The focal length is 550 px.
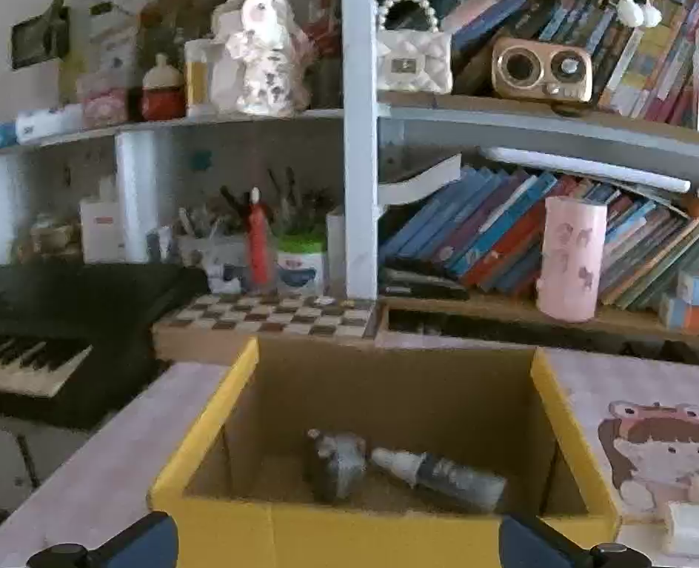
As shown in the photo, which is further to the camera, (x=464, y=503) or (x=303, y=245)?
(x=303, y=245)

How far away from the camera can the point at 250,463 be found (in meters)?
0.42

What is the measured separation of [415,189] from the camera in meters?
0.76

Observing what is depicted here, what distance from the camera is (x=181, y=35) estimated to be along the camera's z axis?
847 mm

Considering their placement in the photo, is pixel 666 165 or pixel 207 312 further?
pixel 666 165

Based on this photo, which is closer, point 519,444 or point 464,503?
point 464,503

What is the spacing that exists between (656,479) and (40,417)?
2.188ft

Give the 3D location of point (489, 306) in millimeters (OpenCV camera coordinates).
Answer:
(198, 28, 769)

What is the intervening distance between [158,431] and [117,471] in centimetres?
7.4

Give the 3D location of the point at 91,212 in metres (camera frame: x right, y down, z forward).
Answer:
(-0.473, -0.147, 0.945)

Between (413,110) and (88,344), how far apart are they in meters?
0.57

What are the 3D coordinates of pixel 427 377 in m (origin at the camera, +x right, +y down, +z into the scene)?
(0.062, 0.073, 0.433)

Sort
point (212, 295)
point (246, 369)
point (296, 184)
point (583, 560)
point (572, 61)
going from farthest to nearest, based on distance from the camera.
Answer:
1. point (296, 184)
2. point (212, 295)
3. point (572, 61)
4. point (246, 369)
5. point (583, 560)

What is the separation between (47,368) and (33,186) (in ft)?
2.18

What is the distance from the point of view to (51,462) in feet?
3.56

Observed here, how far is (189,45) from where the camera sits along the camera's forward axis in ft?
2.46

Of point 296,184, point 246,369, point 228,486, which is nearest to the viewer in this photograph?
point 228,486

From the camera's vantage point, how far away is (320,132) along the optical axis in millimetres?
989

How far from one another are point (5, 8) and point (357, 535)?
4.726ft

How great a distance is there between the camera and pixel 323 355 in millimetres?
440

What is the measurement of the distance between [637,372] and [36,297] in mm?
897

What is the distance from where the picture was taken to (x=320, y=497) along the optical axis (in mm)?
411

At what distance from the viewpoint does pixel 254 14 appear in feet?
2.15
